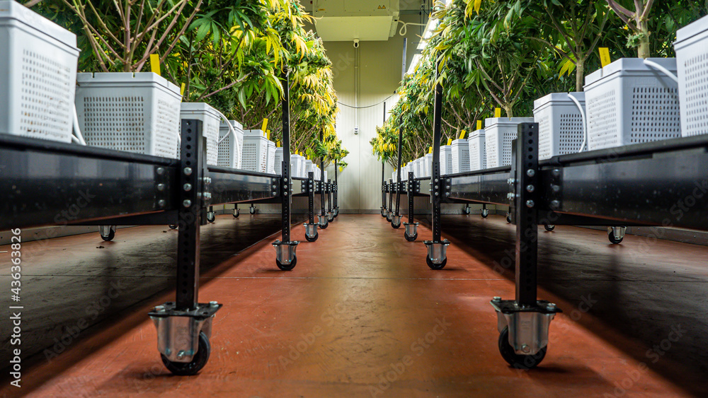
width check, the white plastic bin at pixel x=129, y=112 vs 10 centimetres: is it wider -> Yes
If I'm looking through this camera, how far away is the swivel caster wheel at pixel x=195, y=359 in cm? Number only. -> 93.5
Before the grasp: does the metal support brace at pixel x=185, y=304 fit within a 3 centimetres grip aperture? -> No
